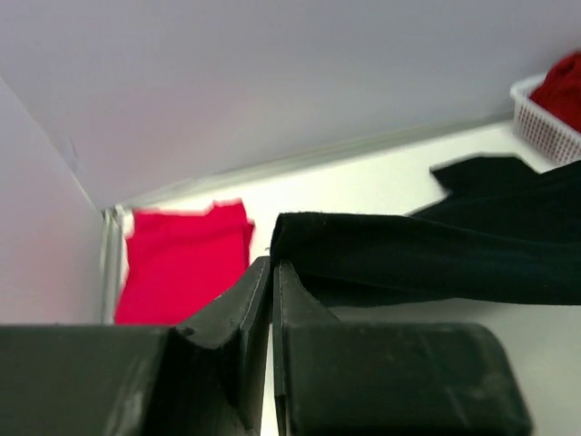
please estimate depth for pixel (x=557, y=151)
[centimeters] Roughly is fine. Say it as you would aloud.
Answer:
seventy-two centimetres
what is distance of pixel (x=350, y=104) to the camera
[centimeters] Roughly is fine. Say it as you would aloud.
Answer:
seventy-six centimetres
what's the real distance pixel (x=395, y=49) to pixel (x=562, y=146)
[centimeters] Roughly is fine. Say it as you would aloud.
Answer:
thirty-nine centimetres
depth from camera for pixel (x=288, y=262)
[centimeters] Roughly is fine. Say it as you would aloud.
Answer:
thirteen centimetres
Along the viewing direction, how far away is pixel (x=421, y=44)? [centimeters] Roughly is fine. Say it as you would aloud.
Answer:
sixty-nine centimetres
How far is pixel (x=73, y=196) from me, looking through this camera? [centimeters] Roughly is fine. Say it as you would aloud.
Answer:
sixty-eight centimetres
